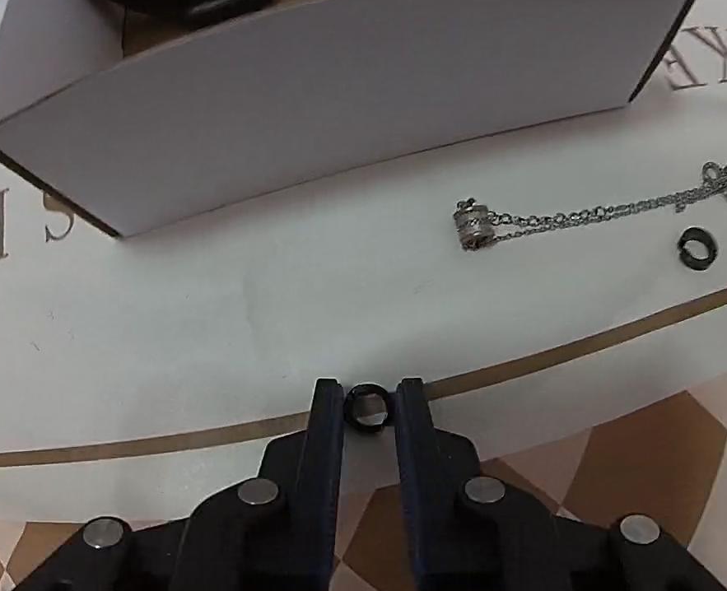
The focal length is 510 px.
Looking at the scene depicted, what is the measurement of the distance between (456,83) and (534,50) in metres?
0.02

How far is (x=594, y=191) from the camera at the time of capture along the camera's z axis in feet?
0.46

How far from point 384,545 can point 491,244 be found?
0.289ft

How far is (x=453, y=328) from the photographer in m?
0.14

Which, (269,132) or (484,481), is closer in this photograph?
(484,481)

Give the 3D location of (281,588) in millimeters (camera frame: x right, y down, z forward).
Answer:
(-13, 46, 69)

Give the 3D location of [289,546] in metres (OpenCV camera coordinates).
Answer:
(-0.012, 0.040, 0.073)

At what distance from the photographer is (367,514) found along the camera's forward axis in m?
0.13

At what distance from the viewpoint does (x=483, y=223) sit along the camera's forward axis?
0.14 m

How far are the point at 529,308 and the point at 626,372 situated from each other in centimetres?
3.4

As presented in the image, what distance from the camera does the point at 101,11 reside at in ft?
0.48

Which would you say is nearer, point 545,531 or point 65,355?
point 545,531

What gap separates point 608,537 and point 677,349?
0.263 feet

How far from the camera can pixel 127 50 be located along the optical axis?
6.53 inches

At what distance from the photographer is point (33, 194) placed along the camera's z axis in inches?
6.22

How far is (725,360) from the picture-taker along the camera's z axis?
0.411 feet

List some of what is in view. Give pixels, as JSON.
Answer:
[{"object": "black ring", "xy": [368, 407]}]

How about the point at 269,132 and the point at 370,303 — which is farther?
the point at 370,303
